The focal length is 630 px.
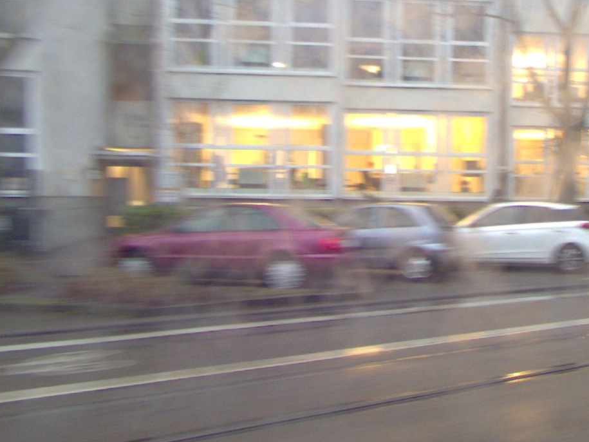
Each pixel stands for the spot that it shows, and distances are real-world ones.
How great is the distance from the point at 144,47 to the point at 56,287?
20098mm

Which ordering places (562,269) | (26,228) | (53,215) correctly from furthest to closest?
1. (53,215)
2. (26,228)
3. (562,269)

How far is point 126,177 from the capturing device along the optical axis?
68.2 ft

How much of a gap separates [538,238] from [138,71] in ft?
53.5

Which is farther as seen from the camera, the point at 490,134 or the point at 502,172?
the point at 502,172

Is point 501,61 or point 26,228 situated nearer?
point 26,228

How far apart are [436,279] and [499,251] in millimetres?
2748

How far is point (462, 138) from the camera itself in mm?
24838

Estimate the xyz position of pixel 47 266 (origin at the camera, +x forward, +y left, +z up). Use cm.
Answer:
(1248, 458, -81)

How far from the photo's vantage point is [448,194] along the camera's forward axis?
21.4m

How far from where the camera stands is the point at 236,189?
20.0m

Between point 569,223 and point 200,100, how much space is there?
32.2 feet

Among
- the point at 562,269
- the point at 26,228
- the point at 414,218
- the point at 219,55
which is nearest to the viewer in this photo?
the point at 414,218

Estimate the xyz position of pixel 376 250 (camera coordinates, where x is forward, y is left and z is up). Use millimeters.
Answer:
(11843, -1562, -523)

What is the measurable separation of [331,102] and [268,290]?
37.9 ft

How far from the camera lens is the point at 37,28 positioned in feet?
52.2

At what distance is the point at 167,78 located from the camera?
19786 mm

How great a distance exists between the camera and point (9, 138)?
16.3m

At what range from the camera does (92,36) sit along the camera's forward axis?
1947 cm

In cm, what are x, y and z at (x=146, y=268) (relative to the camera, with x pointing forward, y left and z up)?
(976, 218, -67)

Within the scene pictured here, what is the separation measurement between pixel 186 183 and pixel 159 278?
439 inches

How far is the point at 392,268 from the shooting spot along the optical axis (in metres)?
13.3

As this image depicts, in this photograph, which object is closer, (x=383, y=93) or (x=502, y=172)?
(x=383, y=93)
